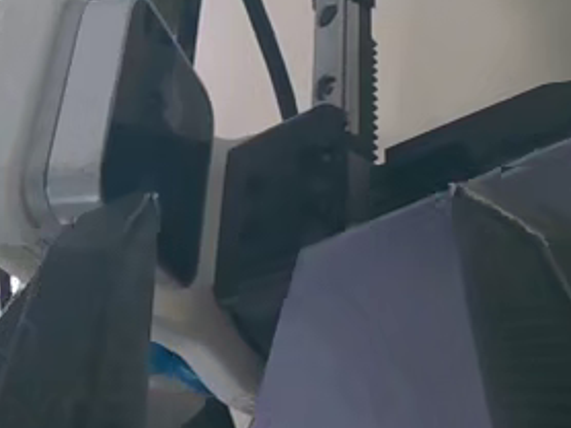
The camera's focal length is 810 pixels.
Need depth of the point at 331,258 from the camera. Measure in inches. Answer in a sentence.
From the lens, the point at 331,258 is about 4.9 inches away.
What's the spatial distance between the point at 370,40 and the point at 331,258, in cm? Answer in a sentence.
In the real scene, the point at 370,40 and the point at 331,258 are separated by 6.9 centimetres, point to point.
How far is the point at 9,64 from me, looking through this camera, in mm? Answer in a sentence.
The camera is separated from the point at 9,64 by 117 millimetres.
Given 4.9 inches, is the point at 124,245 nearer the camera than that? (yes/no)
yes
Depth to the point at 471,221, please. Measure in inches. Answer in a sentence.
The depth of the point at 471,221 is 3.7 inches.
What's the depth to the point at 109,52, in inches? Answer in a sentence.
The camera is separated from the point at 109,52 by 4.6 inches.
